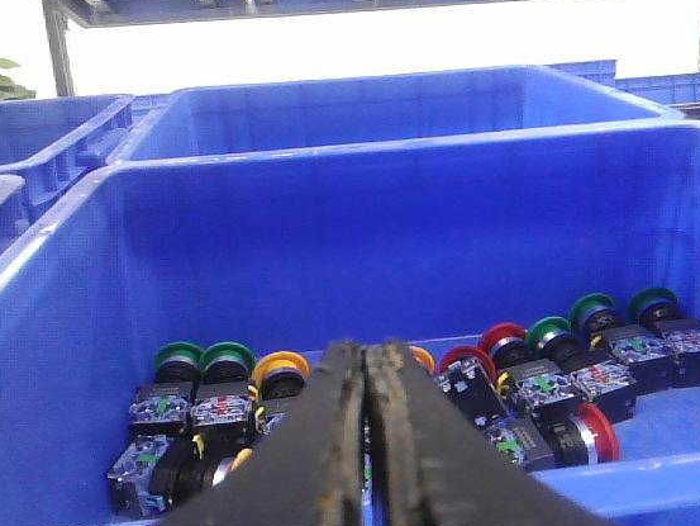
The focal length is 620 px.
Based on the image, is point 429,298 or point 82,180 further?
point 429,298

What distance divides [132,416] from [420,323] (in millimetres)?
212

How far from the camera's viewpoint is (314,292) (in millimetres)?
456

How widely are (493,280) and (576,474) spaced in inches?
11.81

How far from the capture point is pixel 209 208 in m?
0.422

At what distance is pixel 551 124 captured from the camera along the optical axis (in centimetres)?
65.6

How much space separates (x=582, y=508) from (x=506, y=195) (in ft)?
1.283

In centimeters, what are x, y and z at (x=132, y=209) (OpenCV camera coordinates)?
(-14.4, -3.5, 41.4)

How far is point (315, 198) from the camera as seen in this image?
0.427m

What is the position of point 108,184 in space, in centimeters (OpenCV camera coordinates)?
(-15.2, -5.0, 39.4)

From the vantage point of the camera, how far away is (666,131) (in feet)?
1.406

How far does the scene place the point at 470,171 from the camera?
42.9 cm

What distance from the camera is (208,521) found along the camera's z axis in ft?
0.204

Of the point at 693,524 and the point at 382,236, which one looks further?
the point at 382,236

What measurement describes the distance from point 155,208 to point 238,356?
115 mm

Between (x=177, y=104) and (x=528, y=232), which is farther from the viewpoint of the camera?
(x=177, y=104)

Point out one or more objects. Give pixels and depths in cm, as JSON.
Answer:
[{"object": "crate", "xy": [34, 344], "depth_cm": 28.2}]

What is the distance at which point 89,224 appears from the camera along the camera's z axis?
14.13 inches
